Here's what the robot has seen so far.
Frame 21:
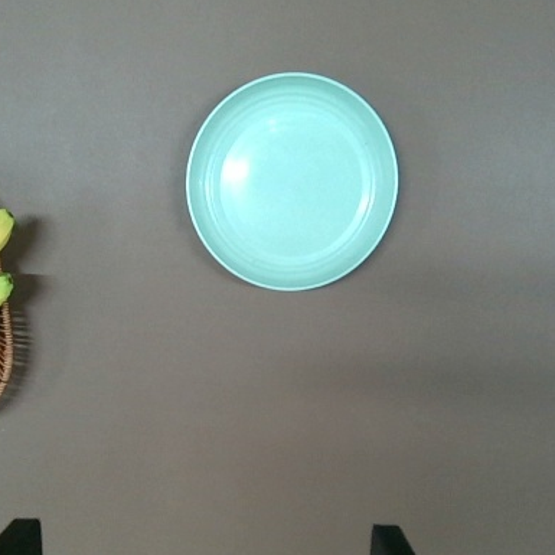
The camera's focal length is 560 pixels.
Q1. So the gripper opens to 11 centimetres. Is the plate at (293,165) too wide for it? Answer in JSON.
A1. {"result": true}

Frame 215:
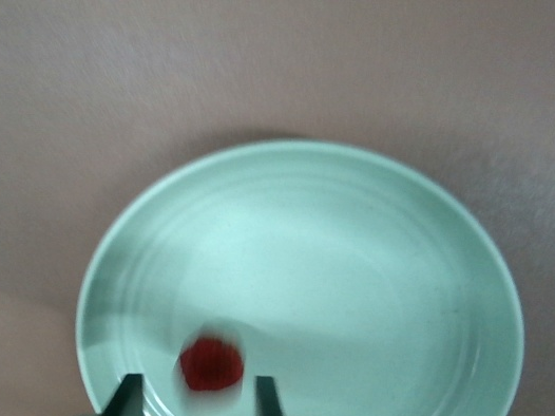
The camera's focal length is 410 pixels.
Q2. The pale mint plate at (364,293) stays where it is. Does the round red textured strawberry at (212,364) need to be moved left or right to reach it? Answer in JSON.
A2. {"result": "right"}

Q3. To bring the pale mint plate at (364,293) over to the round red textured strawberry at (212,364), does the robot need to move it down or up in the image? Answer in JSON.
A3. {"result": "down"}

